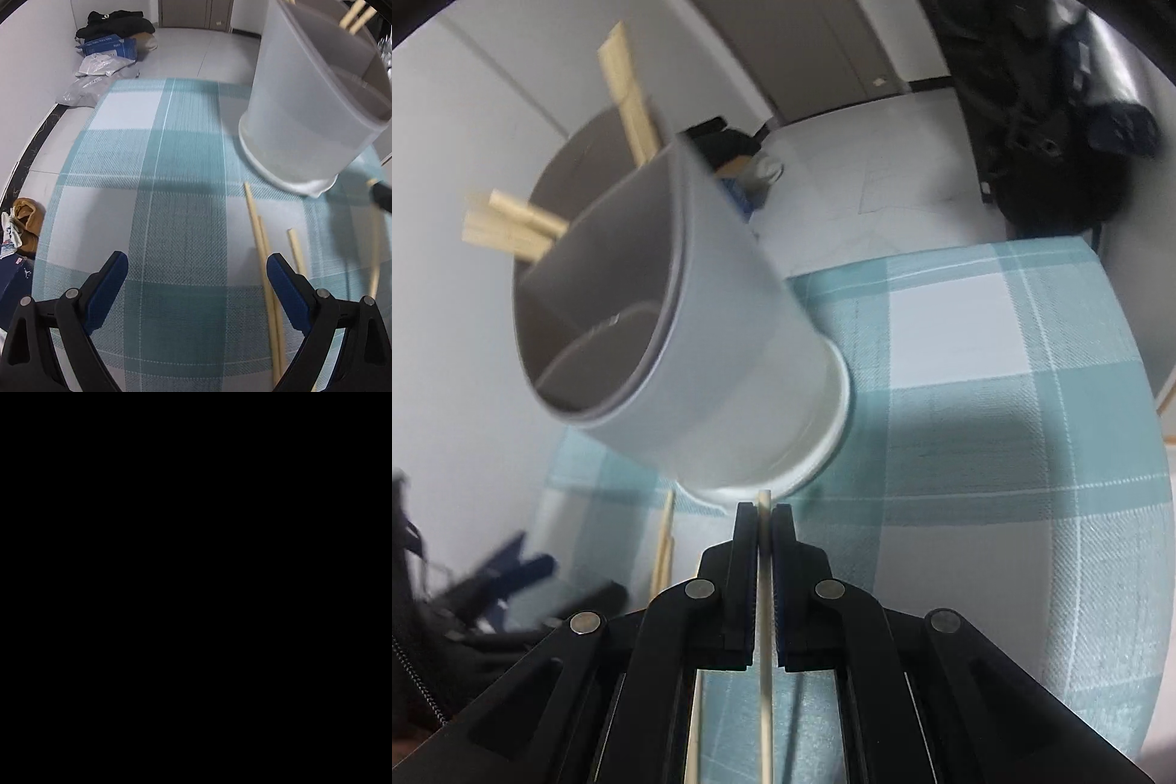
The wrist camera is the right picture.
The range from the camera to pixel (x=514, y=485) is 82.1 cm.
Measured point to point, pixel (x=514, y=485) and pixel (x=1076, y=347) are 116.3 cm apart.
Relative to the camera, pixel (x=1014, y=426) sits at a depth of 13.9 cm.
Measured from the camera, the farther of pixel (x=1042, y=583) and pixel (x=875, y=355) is pixel (x=875, y=355).
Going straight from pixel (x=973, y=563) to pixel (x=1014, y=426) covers 6.1 cm.
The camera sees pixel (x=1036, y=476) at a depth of 12.3 cm.
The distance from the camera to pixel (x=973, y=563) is 11.9 cm.
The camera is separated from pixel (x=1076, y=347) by 13.9 cm.
